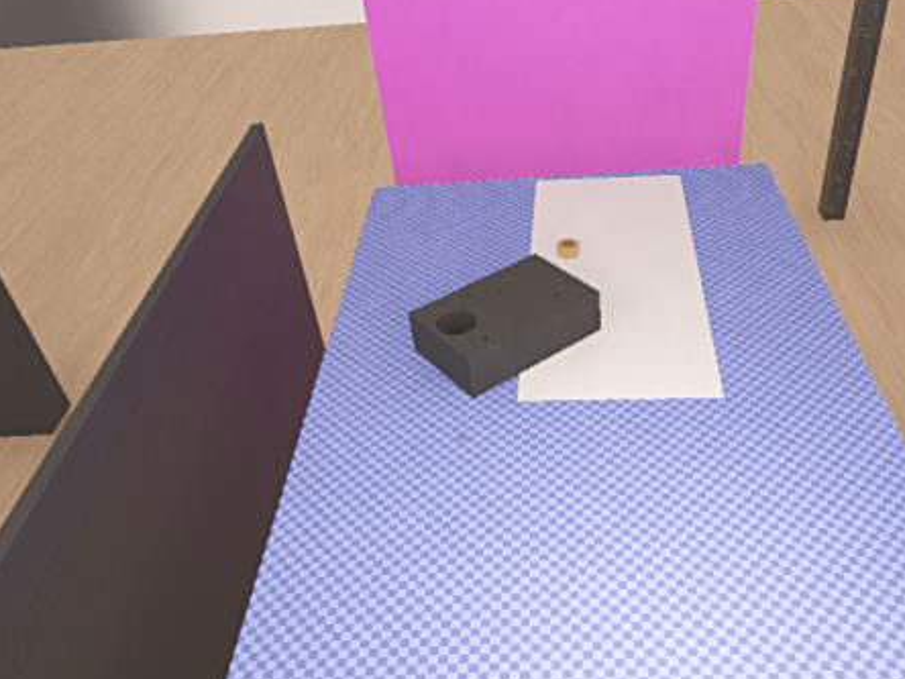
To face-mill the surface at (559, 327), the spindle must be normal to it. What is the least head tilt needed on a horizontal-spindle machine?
~1 degree.

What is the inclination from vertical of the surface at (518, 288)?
~90 degrees.

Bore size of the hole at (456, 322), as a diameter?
~53 mm.

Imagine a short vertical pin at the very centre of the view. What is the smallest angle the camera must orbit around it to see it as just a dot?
~54 degrees.

